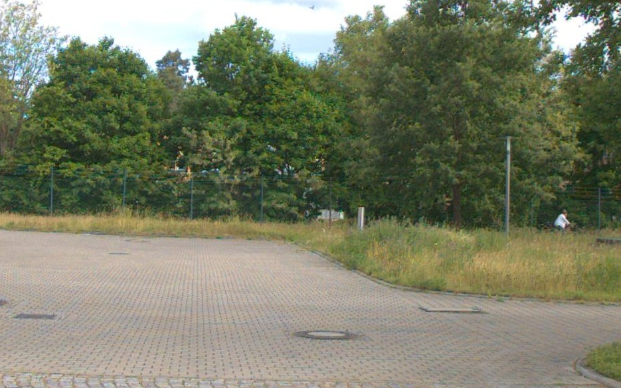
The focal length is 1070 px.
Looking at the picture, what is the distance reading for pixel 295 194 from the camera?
2423 inches

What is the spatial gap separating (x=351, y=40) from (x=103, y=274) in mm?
40173

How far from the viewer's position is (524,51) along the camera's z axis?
4323 centimetres

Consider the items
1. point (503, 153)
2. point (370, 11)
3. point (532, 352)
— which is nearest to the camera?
point (532, 352)

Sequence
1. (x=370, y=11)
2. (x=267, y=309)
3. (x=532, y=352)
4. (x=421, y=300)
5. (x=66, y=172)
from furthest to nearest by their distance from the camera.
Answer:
(x=370, y=11), (x=66, y=172), (x=421, y=300), (x=267, y=309), (x=532, y=352)

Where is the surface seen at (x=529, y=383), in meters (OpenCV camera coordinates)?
(1.85, 1.54, 9.33)

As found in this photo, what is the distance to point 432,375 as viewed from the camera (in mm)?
9752

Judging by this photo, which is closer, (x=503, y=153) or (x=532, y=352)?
(x=532, y=352)

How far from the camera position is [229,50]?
2330 inches

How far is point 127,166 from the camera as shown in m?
56.6

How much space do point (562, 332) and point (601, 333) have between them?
461 mm

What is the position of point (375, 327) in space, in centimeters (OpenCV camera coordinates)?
(82, 161, 1365)

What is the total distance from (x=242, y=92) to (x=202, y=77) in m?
3.47

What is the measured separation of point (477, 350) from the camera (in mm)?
11692

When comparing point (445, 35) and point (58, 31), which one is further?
point (58, 31)

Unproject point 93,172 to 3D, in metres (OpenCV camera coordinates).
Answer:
(-11.50, -1.08, 56.22)

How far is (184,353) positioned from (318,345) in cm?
171

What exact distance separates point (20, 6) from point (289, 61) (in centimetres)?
1528

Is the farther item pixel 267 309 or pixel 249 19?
pixel 249 19

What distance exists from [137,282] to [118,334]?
7.34 meters

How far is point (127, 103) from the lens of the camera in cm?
5841

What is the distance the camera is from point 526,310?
54.1 ft

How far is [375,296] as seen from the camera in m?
18.0
